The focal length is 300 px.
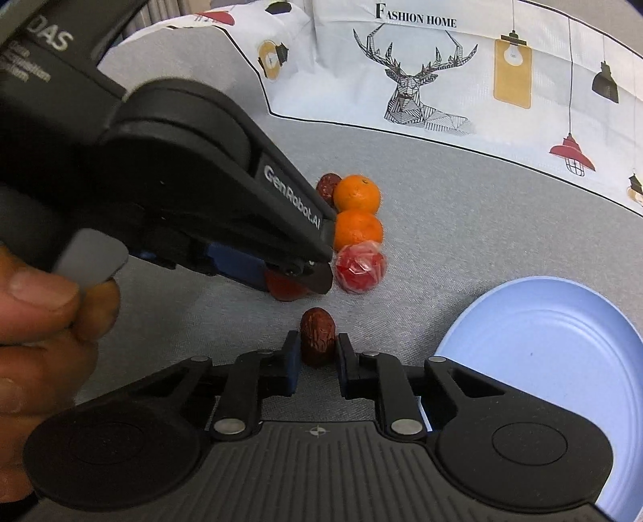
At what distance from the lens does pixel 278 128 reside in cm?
35.0

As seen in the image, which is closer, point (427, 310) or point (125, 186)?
point (125, 186)

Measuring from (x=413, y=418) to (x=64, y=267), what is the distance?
104 mm

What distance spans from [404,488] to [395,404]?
2.8 cm

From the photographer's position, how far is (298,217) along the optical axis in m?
0.09

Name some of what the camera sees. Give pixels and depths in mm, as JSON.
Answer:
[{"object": "wrapped red fruit", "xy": [360, 268], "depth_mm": 178}, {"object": "upright date", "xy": [318, 335], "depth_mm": 147}, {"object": "sheet", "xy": [461, 72], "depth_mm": 331}]

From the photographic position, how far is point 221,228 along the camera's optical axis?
0.344 ft

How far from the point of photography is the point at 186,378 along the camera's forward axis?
0.250 ft

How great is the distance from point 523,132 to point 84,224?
45.6 cm

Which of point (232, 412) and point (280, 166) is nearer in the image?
point (232, 412)

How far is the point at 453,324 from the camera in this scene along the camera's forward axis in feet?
0.48

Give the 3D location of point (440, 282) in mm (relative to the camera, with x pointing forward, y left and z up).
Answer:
(196, -84, -10)

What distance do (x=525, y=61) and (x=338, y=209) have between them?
388 mm

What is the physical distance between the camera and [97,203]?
7.3 centimetres

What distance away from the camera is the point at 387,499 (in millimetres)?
37

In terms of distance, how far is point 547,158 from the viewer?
0.941 feet

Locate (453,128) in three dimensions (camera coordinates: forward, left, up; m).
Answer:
(0.329, -0.174, 0.179)
